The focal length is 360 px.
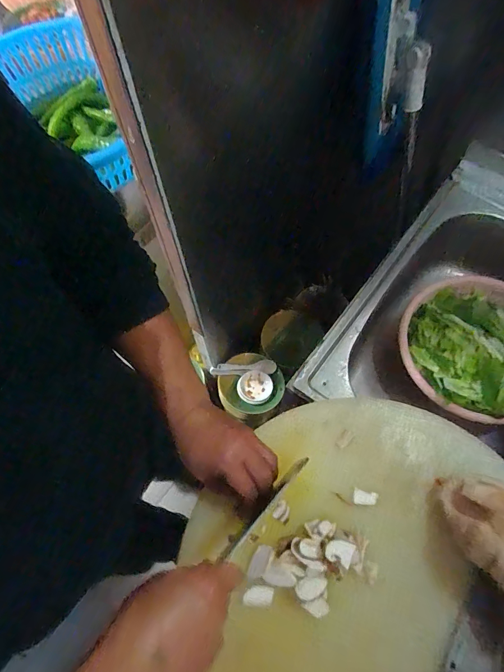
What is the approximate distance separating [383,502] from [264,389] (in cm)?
60.2

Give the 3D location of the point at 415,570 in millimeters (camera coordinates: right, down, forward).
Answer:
(194, 281, 413)

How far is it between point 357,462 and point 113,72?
50.2 cm

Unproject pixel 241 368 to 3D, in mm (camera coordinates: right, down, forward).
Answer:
(-31, 99, 1053)

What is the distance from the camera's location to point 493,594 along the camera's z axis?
0.380 metres

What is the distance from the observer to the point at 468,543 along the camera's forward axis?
0.388m

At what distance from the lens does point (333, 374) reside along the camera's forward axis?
2.075 ft

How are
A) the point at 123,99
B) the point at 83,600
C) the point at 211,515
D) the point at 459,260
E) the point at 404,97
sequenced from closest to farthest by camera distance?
the point at 83,600, the point at 123,99, the point at 211,515, the point at 404,97, the point at 459,260

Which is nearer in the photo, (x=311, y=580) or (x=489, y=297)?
(x=311, y=580)

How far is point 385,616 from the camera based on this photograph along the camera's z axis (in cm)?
39.5

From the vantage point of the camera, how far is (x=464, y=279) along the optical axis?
79.9 centimetres

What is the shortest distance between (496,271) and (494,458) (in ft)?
1.843

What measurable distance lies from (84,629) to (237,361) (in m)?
0.786

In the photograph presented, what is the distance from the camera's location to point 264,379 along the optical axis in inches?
41.04

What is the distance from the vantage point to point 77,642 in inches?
11.59

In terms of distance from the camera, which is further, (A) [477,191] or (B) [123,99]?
(A) [477,191]

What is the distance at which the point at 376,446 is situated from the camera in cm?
47.3

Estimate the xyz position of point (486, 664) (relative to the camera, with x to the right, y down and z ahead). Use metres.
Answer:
(0.247, 0.348, 0.358)

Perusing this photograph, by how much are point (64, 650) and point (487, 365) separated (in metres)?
0.758

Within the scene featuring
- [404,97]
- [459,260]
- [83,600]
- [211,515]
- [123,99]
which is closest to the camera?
[83,600]

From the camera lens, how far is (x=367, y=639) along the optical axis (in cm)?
38.5

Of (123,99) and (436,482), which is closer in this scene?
(123,99)

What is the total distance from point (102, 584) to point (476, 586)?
0.405 meters
